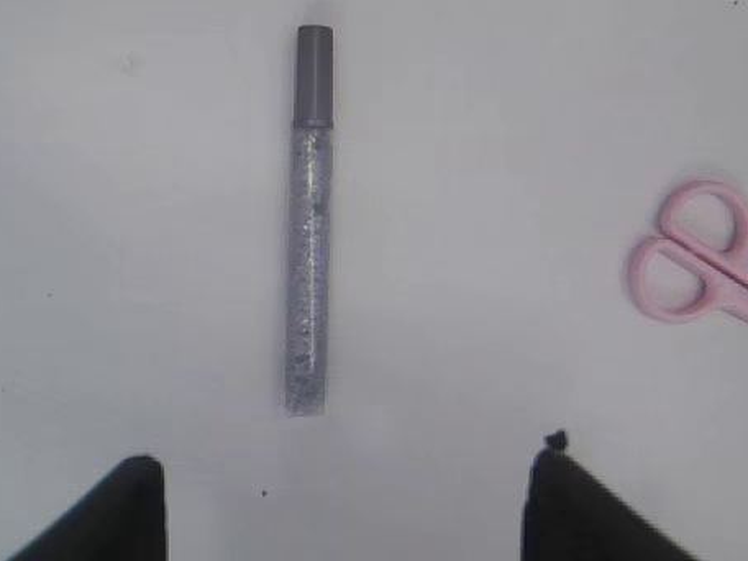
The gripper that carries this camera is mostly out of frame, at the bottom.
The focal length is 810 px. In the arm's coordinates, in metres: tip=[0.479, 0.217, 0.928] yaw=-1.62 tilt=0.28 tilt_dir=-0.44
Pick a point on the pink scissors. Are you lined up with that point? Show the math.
Pink scissors: at (740, 286)
Spot straight below the gripper: (290, 358)
Error right in the picture ≈ 0.161 m
Error up in the picture ≈ 0.024 m
Picture right, in the arm's axes = (cos(yaw), sin(yaw)) = (cos(-1.62), sin(-1.62)) = (-0.049, -0.999)
Picture up, in the arm's axes = (-sin(yaw), cos(yaw)) = (0.999, -0.049)
Move = error right × picture right + error up × picture up = 0.161 × (-0.049, -0.999) + 0.024 × (0.999, -0.049) = (0.016, -0.162) m
Target = tip + move = (0.479, 0.217) + (0.016, -0.162) = (0.495, 0.055) m
Distance to move = √(0.016² + (-0.162)²) = 0.163 m
Lined up (within 0.02 m)? 0.163 ≥ 0.02, so no
